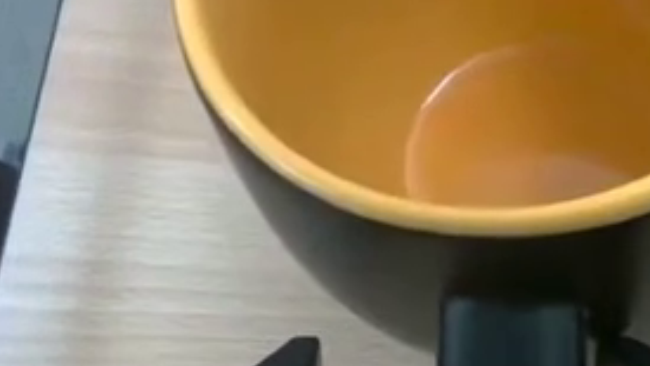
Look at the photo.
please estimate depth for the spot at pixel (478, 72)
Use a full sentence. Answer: From the viewpoint of this photo, the spot at pixel (478, 72) is 158 mm away.
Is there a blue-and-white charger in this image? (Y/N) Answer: N.
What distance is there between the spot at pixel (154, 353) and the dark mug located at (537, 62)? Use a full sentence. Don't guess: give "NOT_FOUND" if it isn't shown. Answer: The straight-line distance between the spot at pixel (154, 353) and the dark mug located at (537, 62) is 123 mm.
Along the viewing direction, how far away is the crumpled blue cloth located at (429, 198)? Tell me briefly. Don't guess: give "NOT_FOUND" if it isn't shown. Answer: NOT_FOUND
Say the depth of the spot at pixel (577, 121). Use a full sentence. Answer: The camera sees the spot at pixel (577, 121) at a depth of 150 mm.
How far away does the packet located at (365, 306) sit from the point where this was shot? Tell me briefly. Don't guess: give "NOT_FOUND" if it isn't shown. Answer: NOT_FOUND
